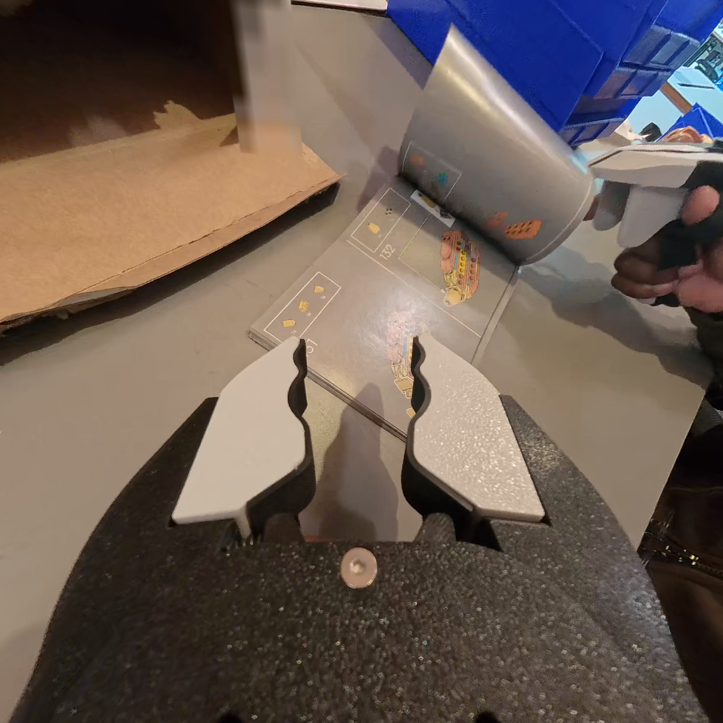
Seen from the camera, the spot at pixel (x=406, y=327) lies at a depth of 196 millimetres.
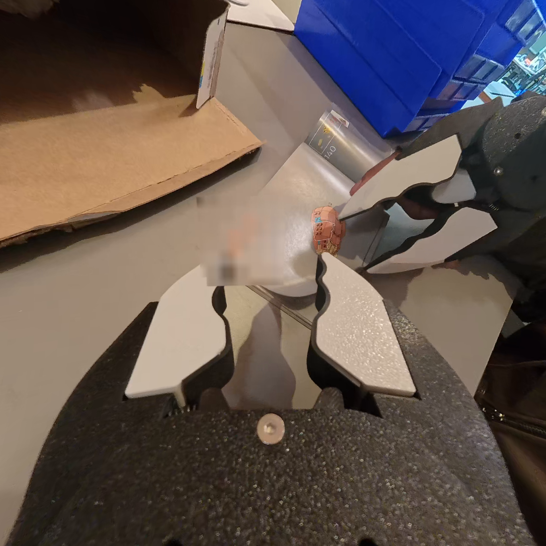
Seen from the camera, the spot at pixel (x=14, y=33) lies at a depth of 181 millimetres.
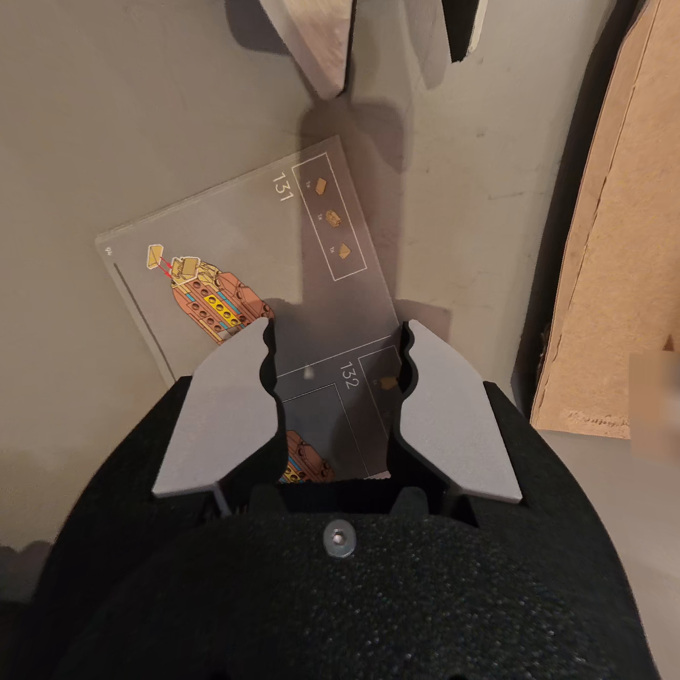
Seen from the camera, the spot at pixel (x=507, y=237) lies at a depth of 139 millimetres.
